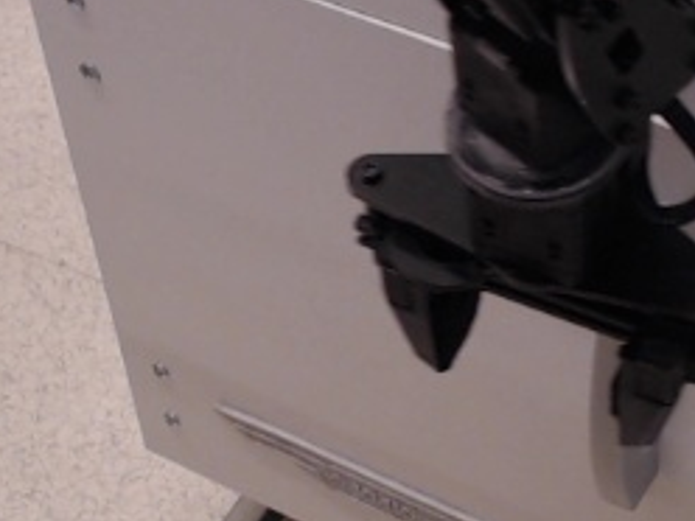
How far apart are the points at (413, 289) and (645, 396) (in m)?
0.06
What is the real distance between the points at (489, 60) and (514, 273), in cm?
7.5
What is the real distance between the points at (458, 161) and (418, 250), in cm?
6.3
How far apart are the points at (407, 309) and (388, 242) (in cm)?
2.2
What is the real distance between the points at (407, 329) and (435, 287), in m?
0.03
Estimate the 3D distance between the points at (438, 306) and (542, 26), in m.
0.14
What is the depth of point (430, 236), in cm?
42.7
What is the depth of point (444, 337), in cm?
45.4
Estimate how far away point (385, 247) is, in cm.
42.5
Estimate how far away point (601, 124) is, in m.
0.34
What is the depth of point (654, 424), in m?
0.43
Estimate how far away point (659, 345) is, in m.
0.40
